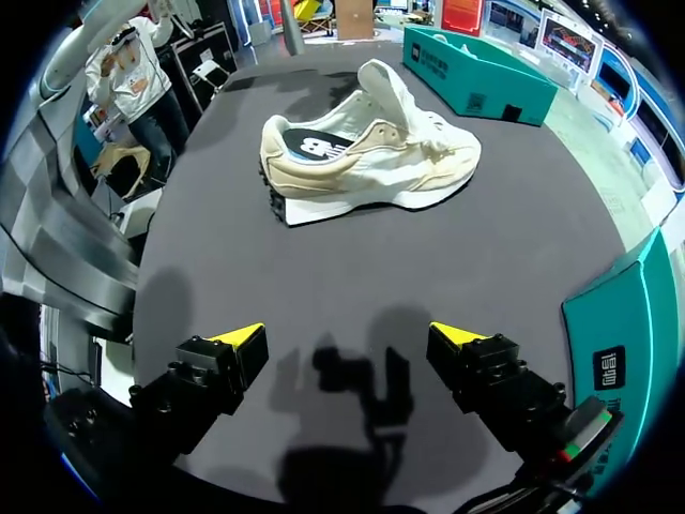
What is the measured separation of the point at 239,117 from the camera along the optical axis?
426mm

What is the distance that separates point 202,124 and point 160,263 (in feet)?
1.303

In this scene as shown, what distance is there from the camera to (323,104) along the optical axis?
41.0cm

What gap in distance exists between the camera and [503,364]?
0.197 feet

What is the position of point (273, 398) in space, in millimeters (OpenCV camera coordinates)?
(-75, 154, 182)

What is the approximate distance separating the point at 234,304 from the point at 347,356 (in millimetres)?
137

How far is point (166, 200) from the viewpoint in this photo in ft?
1.058

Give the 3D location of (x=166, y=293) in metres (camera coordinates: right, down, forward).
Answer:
(-0.254, 0.067, 0.239)

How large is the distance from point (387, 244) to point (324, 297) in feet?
0.297

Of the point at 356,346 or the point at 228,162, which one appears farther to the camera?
the point at 228,162

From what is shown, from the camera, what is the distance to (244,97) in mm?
483

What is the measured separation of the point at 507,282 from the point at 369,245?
17.5 centimetres

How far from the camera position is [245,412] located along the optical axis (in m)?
0.174

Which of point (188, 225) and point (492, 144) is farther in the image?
point (492, 144)

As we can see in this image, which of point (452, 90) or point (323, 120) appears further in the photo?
point (452, 90)

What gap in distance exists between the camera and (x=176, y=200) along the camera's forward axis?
0.318m

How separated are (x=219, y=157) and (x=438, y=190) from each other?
37.8cm

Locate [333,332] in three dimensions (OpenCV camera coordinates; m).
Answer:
(-0.014, 0.085, 0.213)

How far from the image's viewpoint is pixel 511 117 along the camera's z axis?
0.361 m

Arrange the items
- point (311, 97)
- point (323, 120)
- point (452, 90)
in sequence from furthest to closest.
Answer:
point (311, 97) > point (452, 90) > point (323, 120)

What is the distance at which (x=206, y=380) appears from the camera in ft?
0.171

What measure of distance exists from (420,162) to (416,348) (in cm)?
19.6

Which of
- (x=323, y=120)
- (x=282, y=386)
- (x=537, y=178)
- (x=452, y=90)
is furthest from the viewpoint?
(x=452, y=90)
